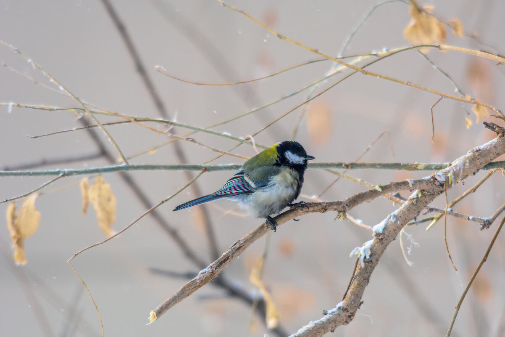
### I need the depth offset of the spot at pixel <251, 168> relative to the spot at pixel <423, 25>, please. Give it in cm. Return JSON.
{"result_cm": 12.4}

### Relative to the camera, is the spot at pixel <360, 276> farther off than the dried leaf at <265, 295>? Return JSON.
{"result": false}

### I want to know how far the spot at pixel <423, 25> is from the dried leaf at <265, 295>. Give it in cm. Return JSON.
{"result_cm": 26.1}

### Give the depth of the spot at pixel <15, 216> relative to the camera. Give it in cm. Return JSON.
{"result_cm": 37.7}

### Any idea how far the spot at pixel <360, 276> is from the spot at pixel <15, 216> in cm? Return JSON.
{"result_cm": 28.3}

